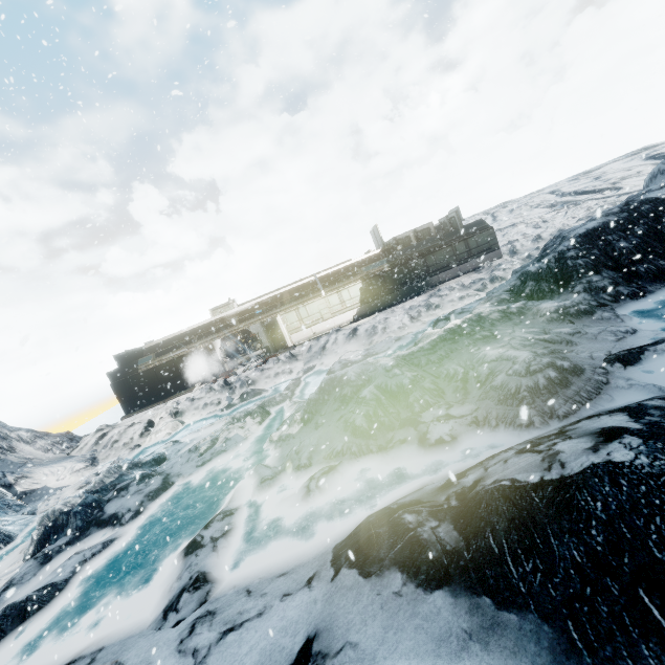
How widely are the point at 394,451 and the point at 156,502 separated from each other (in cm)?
853

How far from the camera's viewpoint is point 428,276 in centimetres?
2653

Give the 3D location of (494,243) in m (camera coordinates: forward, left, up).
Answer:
(26.50, -12.83, 7.02)

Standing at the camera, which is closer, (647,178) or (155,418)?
(155,418)

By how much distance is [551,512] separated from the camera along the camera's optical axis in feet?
13.7

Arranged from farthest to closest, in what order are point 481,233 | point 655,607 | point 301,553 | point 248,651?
point 481,233, point 301,553, point 248,651, point 655,607

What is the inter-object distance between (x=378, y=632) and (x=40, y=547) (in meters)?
12.6

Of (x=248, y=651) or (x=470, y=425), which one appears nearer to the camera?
(x=248, y=651)

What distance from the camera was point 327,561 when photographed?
19.0ft

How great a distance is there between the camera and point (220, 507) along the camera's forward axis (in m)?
9.73

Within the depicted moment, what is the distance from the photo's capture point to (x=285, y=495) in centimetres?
875

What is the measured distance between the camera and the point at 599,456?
14.3ft

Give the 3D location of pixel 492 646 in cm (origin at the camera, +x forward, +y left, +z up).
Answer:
(347, -167, -327)

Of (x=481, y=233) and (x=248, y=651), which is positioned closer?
(x=248, y=651)

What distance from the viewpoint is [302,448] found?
1036 centimetres

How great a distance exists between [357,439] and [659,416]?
6.26 m

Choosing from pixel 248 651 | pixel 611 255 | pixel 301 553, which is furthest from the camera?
pixel 611 255

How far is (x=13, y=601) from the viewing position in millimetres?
8894

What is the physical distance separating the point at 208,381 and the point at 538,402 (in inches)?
916

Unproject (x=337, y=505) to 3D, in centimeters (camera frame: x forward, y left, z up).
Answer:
(781, -12, -404)

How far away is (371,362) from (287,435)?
3913 mm

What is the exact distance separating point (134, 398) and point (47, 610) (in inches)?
802

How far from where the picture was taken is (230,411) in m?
19.4
